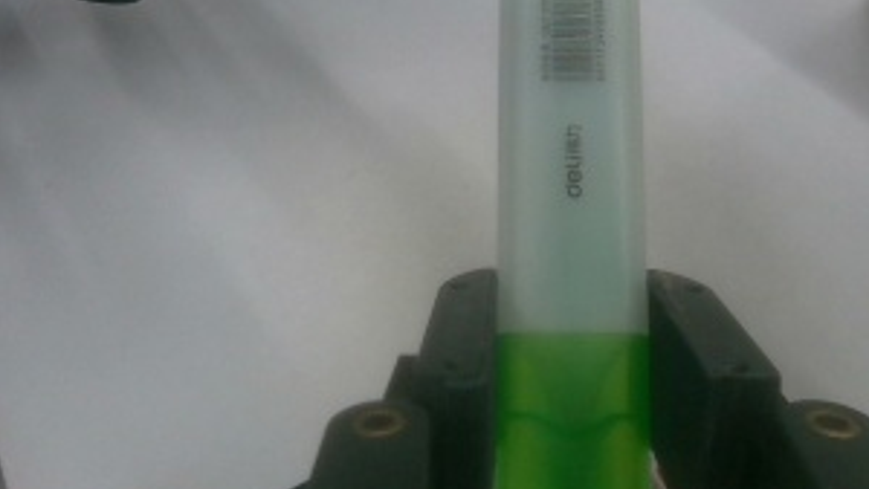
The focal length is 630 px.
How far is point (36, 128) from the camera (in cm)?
21.4
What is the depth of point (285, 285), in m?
0.18
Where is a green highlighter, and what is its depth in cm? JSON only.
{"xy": [572, 221], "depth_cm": 8.2}
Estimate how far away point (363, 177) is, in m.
0.20
